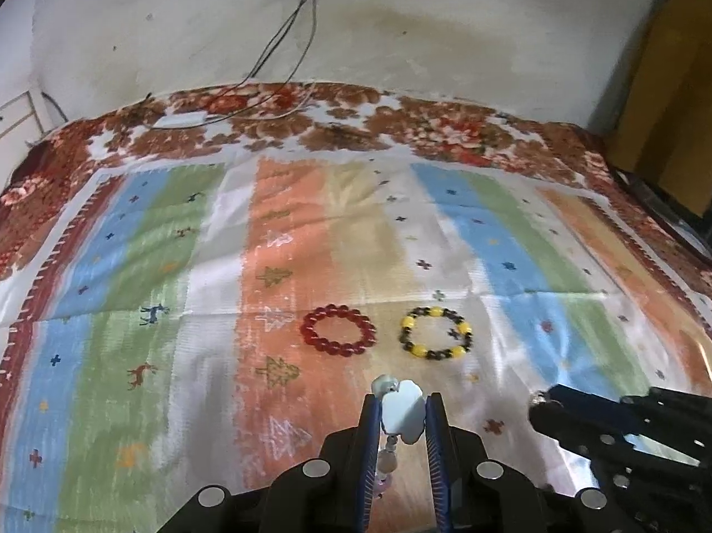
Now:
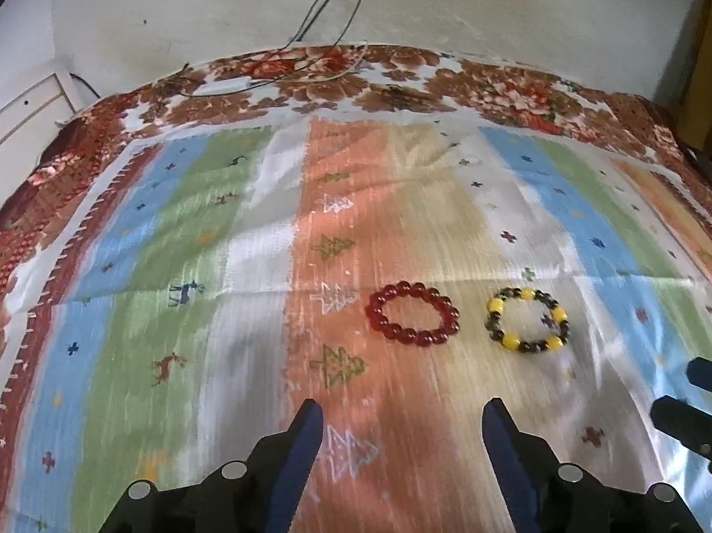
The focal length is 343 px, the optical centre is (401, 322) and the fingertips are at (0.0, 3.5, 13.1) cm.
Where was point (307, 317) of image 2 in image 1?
[253, 334]
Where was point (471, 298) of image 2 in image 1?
[387, 317]
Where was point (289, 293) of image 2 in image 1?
[239, 315]
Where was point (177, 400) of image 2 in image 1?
[150, 400]
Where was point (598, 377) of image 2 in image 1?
[500, 379]
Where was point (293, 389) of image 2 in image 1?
[243, 390]
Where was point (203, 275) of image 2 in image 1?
[168, 299]
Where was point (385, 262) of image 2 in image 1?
[317, 289]
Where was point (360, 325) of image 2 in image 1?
[295, 340]
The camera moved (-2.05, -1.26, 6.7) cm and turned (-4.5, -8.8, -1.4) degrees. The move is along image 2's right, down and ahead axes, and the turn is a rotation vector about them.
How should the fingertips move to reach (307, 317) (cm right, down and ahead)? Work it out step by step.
In image 1: (253, 334)
Lens distortion: too large to triangulate
Estimated depth ≈ 27.4 cm
Right of the camera ≈ -7.8 cm
Down from the camera ≈ -0.5 cm
From the fingertips = (right, down, depth) - fingertips = (-7.8, -0.5, 27.4) - (0.0, 3.5, 13.1) = (-7.8, -4.0, 14.3) cm
Between the fingers? no
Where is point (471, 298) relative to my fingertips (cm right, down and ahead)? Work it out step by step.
In image 1: (387, 317)
Lens distortion: small
Without the rotation = (387, 317) rotated by (4.5, 8.8, 1.4) degrees = (440, 290)
Parallax in x = 440 - 471 = -31 px
Pixels from centre = 440 - 401 = 39 px
Depth = (focal length · move right - pixels from centre · move ahead) / parallax = (343 · (-2.05) - 39 · 6.7) / (-31) = (-703.15 - 261.3) / (-31) = -964.45 / (-31) = 31.1 cm
Right of the camera = (x - centre x) · depth / focal length = (471 - 401) · 31.1 / 343 = 6.3 cm
Down from the camera = (y - centre y) · depth / focal length = (298 - 322) · 31.1 / 343 = -2.2 cm
From the fingertips = (right, down, depth) - fingertips = (6.3, -2.2, 31.1) - (0.0, 3.5, 13.1) = (6.3, -5.7, 18.0) cm
Between the fingers? no
